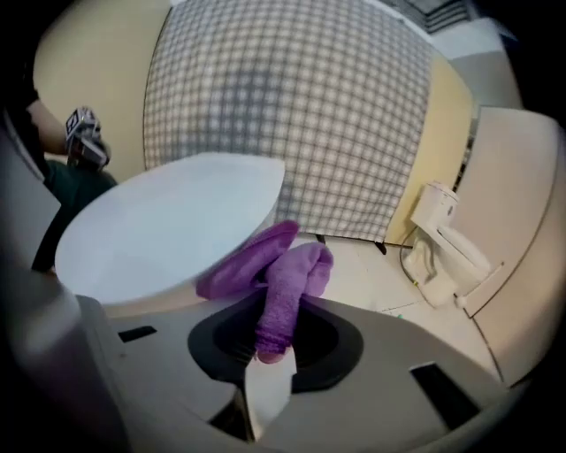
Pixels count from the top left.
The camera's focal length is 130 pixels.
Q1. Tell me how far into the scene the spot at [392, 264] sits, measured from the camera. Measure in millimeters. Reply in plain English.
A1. The spot at [392, 264] is at a depth of 854 mm.

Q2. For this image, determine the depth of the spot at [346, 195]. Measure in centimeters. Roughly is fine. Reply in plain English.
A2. From the viewpoint of this photo, the spot at [346, 195] is 80 cm away.

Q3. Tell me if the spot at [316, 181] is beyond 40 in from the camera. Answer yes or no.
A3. no

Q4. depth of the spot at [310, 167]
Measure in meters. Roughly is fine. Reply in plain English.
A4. The range from the camera to the spot at [310, 167] is 0.72 m.

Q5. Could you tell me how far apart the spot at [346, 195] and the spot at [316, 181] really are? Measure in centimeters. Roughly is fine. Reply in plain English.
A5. In the real scene, the spot at [346, 195] and the spot at [316, 181] are separated by 22 cm, point to point.

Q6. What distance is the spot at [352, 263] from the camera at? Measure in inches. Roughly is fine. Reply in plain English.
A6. The spot at [352, 263] has a depth from the camera of 33 in.

